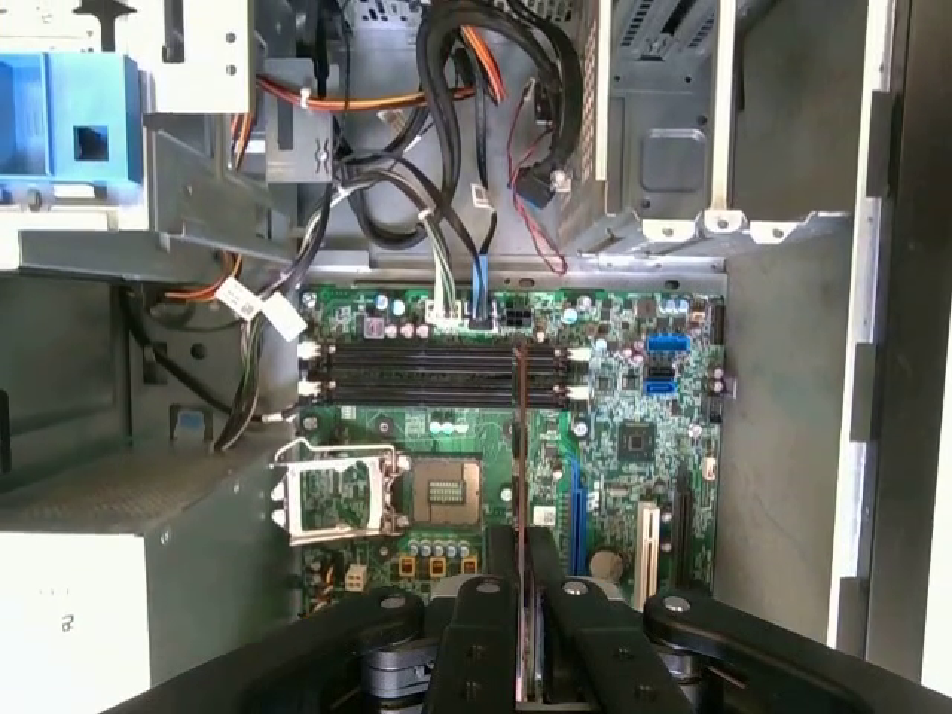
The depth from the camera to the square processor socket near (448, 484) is 14 inches.
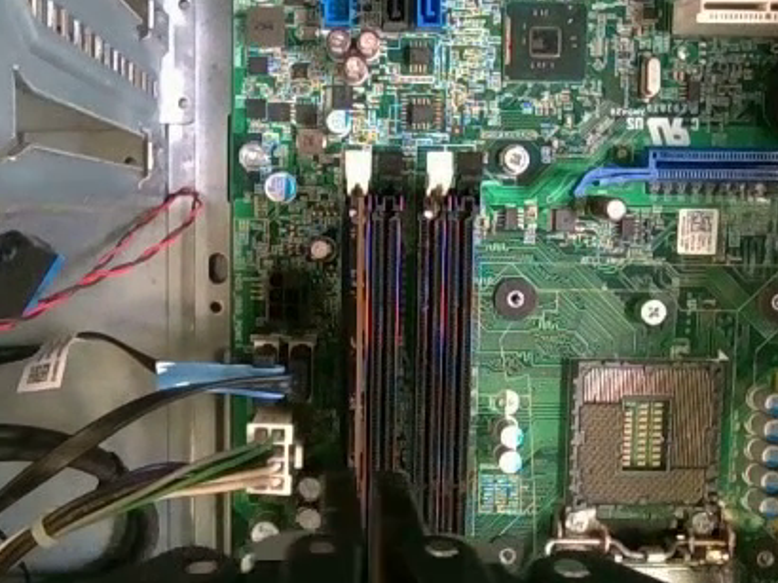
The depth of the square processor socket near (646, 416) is 8 inches.
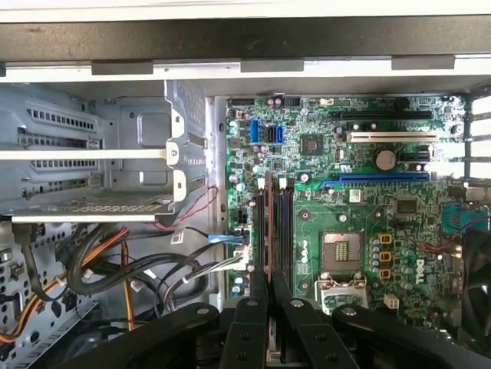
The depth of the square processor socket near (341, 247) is 12 inches.
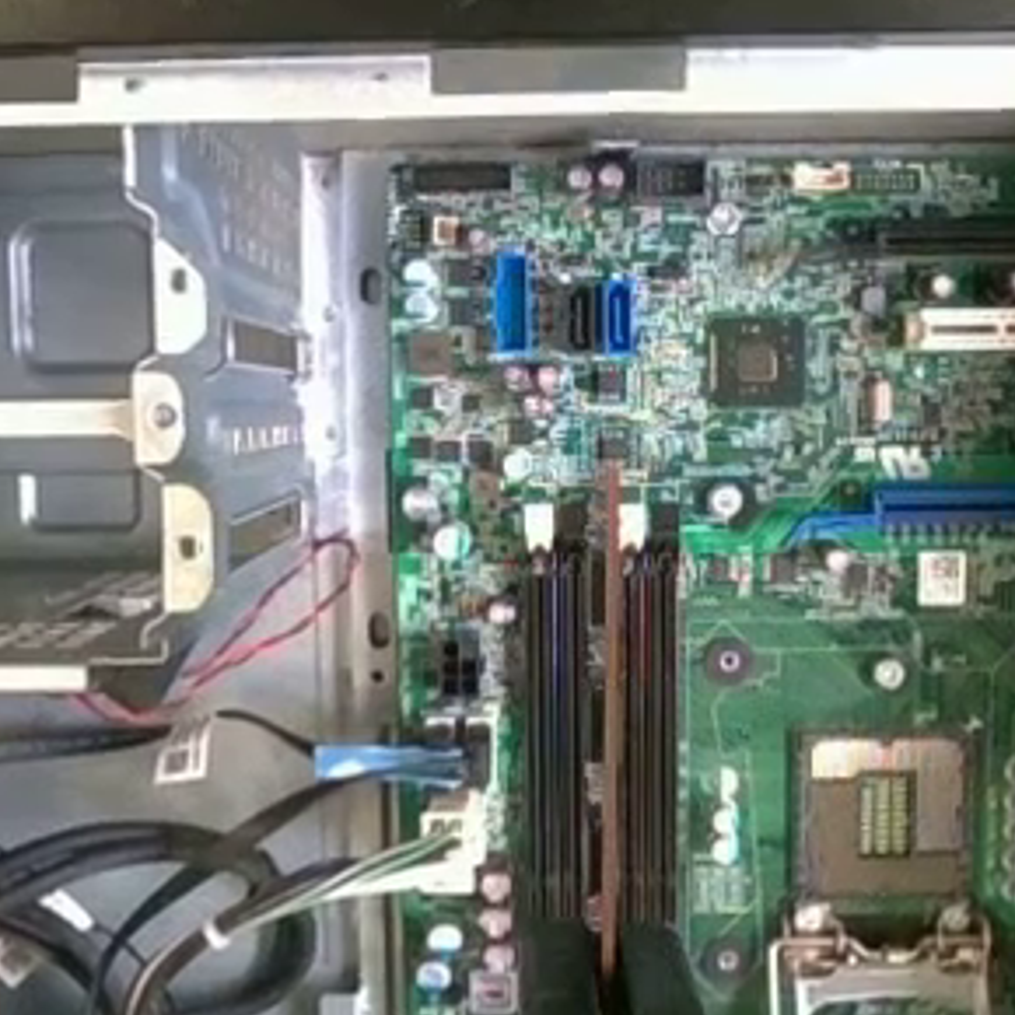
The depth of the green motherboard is 13 inches.
